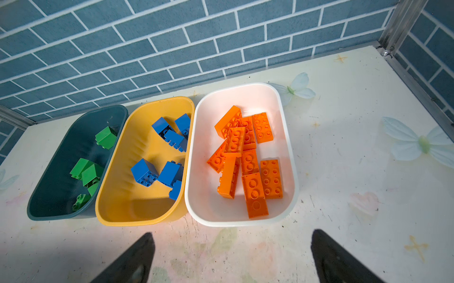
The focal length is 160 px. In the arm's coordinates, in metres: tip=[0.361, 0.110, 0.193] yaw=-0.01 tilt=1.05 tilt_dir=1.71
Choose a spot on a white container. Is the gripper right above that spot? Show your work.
White container: pixel (218, 211)
Spot straight below the gripper: (259, 248)
Offset right in the image ≈ -0.067 m
Offset up in the image ≈ 0.053 m
Image right, in the arm's axes = (cos(yaw), sin(yaw)) = (cos(-0.01), sin(-0.01)) = (1.000, -0.010)
Image up, in the arm's axes = (-sin(yaw), cos(yaw)) = (0.010, 1.000)
Move = offset right × image right + offset up × image up = -0.067 × (1.000, -0.010) + 0.053 × (0.010, 1.000) = (-0.066, 0.054) m
Goal = tip + move = (0.361, 0.110) + (-0.066, 0.054) = (0.295, 0.164) m
Distance to move = √((-0.066)² + 0.054²) = 0.085 m
Lined up (within 0.02 m)? 0.085 ≥ 0.02, so no
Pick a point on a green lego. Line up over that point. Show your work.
Green lego: pixel (106, 137)
Spot straight below the gripper: (259, 248)
Offset right in the image ≈ -0.351 m
Offset up in the image ≈ 0.226 m
Image right, in the arm's axes = (cos(yaw), sin(yaw)) = (cos(-0.01), sin(-0.01)) = (1.000, -0.010)
Image up, in the arm's axes = (-sin(yaw), cos(yaw)) = (0.010, 1.000)
Move = offset right × image right + offset up × image up = -0.351 × (1.000, -0.010) + 0.226 × (0.010, 1.000) = (-0.349, 0.230) m
Goal = tip + move = (0.361, 0.110) + (-0.349, 0.230) = (0.012, 0.340) m
Distance to move = √((-0.349)² + 0.230²) = 0.418 m
Lined up before moving (within 0.02 m)? 0.418 ≥ 0.02, so no
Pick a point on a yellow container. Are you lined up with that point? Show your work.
Yellow container: pixel (130, 204)
Spot straight below the gripper: (259, 248)
Offset right in the image ≈ -0.252 m
Offset up in the image ≈ 0.073 m
Image right, in the arm's axes = (cos(yaw), sin(yaw)) = (cos(-0.01), sin(-0.01)) = (1.000, -0.010)
Image up, in the arm's axes = (-sin(yaw), cos(yaw)) = (0.010, 1.000)
Move = offset right × image right + offset up × image up = -0.252 × (1.000, -0.010) + 0.073 × (0.010, 1.000) = (-0.251, 0.076) m
Goal = tip + move = (0.361, 0.110) + (-0.251, 0.076) = (0.110, 0.186) m
Distance to move = √((-0.251)² + 0.076²) = 0.262 m
Lined up (within 0.02 m)? 0.262 ≥ 0.02, so no
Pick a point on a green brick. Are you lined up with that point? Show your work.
Green brick: pixel (84, 163)
Spot straight below the gripper: (259, 248)
Offset right in the image ≈ -0.383 m
Offset up in the image ≈ 0.162 m
Image right, in the arm's axes = (cos(yaw), sin(yaw)) = (cos(-0.01), sin(-0.01)) = (1.000, -0.010)
Image up, in the arm's axes = (-sin(yaw), cos(yaw)) = (0.010, 1.000)
Move = offset right × image right + offset up × image up = -0.383 × (1.000, -0.010) + 0.162 × (0.010, 1.000) = (-0.381, 0.166) m
Goal = tip + move = (0.361, 0.110) + (-0.381, 0.166) = (-0.020, 0.276) m
Distance to move = √((-0.381)² + 0.166²) = 0.416 m
Lined up (within 0.02 m)? 0.416 ≥ 0.02, so no
